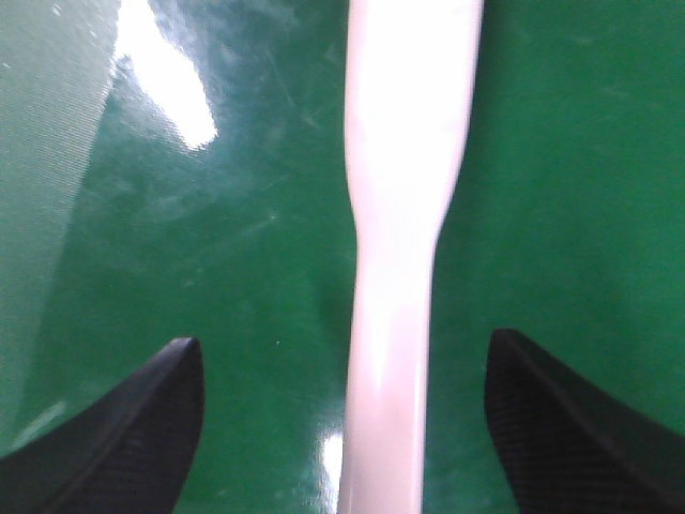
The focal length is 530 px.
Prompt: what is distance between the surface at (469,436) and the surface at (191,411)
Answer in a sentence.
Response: The real-world distance between the surface at (469,436) and the surface at (191,411) is approximately 16.5 centimeters.

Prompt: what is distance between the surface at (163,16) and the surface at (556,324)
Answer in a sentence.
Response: The real-world distance between the surface at (163,16) and the surface at (556,324) is approximately 20.9 centimeters.

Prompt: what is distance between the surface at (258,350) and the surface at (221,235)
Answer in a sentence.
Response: The real-world distance between the surface at (258,350) and the surface at (221,235) is approximately 5.4 centimeters.

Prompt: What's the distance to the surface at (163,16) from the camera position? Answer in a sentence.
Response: The surface at (163,16) has a depth from the camera of 21.0 centimeters.

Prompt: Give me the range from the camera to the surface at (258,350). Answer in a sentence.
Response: From the viewpoint of this photo, the surface at (258,350) is 23.5 centimeters away.

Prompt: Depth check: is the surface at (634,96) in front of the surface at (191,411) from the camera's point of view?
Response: no

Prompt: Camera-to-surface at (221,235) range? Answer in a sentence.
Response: The z-distance from the camera to the surface at (221,235) is 22.5 centimeters.

